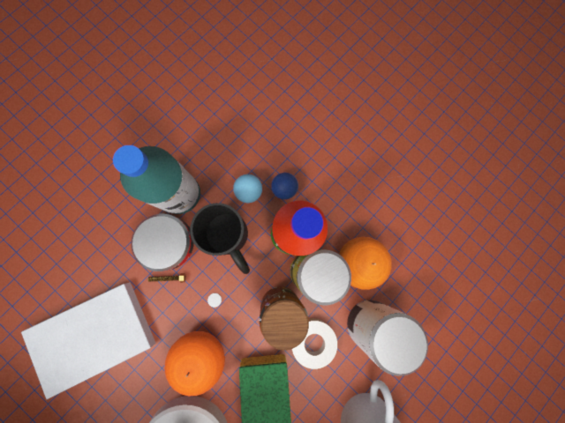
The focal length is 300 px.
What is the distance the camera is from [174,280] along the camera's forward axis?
18.02 inches

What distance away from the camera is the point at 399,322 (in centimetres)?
36.8

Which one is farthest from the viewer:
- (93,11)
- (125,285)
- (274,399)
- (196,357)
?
(93,11)

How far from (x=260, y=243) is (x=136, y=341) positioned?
22.7 centimetres

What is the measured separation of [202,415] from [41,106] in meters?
0.541

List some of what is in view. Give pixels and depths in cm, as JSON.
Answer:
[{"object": "bottle", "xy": [301, 226], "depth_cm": 28.6}, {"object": "bolt", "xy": [169, 278], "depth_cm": 45.6}, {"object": "can", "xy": [321, 277], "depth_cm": 35.8}]

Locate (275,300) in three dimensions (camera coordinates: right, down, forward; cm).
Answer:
(-0.8, 10.8, 36.0)

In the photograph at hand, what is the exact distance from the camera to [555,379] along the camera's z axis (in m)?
0.478

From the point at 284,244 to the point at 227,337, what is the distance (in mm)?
219

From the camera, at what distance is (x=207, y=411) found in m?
0.415

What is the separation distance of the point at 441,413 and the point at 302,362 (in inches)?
9.24

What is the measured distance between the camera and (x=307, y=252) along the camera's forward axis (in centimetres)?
33.8

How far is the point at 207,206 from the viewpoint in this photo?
0.385 metres

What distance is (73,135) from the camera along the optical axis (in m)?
0.486

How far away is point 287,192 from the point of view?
45.5cm

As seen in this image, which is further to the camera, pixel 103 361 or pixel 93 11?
pixel 93 11

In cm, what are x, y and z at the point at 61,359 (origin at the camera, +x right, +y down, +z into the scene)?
(-31.1, 20.8, 42.1)

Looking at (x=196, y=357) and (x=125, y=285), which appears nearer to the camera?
(x=196, y=357)
